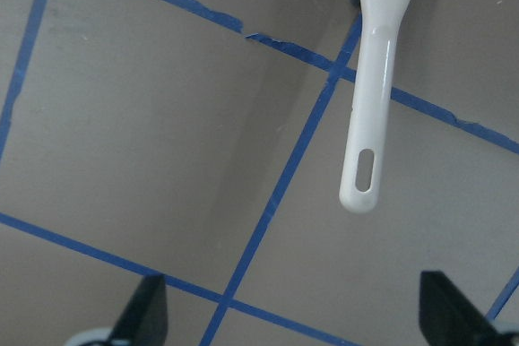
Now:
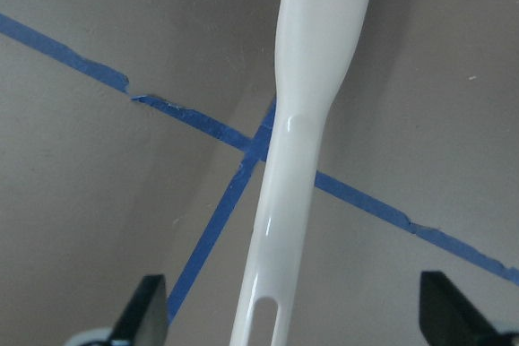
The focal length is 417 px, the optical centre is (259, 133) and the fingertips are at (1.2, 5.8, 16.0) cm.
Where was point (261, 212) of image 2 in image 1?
[358, 95]
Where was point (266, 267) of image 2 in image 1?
[365, 129]
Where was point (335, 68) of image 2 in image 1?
out of view
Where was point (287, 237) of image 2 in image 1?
[378, 111]
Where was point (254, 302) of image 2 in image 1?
[358, 152]
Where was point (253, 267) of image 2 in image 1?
[356, 130]
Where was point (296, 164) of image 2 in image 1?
[380, 62]
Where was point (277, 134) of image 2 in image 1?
[365, 42]
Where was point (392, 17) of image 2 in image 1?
out of view
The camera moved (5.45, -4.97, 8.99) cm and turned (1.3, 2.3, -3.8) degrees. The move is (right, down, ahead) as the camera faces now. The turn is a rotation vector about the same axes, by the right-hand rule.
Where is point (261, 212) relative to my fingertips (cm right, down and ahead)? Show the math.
Same point in image 1: (358, 95)
Lens distortion: small
With the camera's turn undone = (358, 95) rotated by (-1.3, -2.3, 3.8) degrees = (342, 111)
Disparity in y = 111 − 212 = -101 px
Pixels from centre = 111 − 133 = -22 px
Depth = (focal length × move down − pixels from centre × move ahead) ÷ disparity = (417 × (-4.97) − (-22) × 8.99) ÷ (-101) = (-2072.49 − (-197.78)) ÷ (-101) = -1874.71 ÷ (-101) = 18.6 cm
Right of the camera = (x − centre x) × depth ÷ focal length = (261 − 259) × 18.6 ÷ 417 = 0.1 cm
Down from the camera = (y − centre y) × depth ÷ focal length = (212 − 133) × 18.6 ÷ 417 = 3.5 cm
Offset = (right, down, depth) − fingertips = (0.1, 3.5, 18.6) − (1.2, 5.8, 16.0) = (-1.1, -2.3, 2.6) cm
If I closed now, would that point be between the fingertips? no
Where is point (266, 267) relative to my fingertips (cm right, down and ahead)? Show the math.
Same point in image 1: (365, 129)
Lens distortion: small
With the camera's turn undone = (365, 129) rotated by (-1.3, -2.3, 3.8) degrees = (347, 145)
Disparity in y = 145 − 267 = -122 px
Pixels from centre = 145 − 133 = 12 px
Depth = (focal length × move down − pixels from centre × move ahead) ÷ disparity = (417 × (-4.97) − 12 × 8.99) ÷ (-122) = (-2072.49 − 107.88) ÷ (-122) = -2180.37 ÷ (-122) = 17.9 cm
Right of the camera = (x − centre x) × depth ÷ focal length = (266 − 259) × 17.9 ÷ 417 = 0.3 cm
Down from the camera = (y − centre y) × depth ÷ focal length = (267 − 133) × 17.9 ÷ 417 = 5.8 cm
Offset = (right, down, depth) − fingertips = (0.3, 5.8, 17.9) − (1.2, 5.8, 16.0) = (-0.9, 0.0, 1.9) cm
If I closed now, would that point be between the fingertips? no
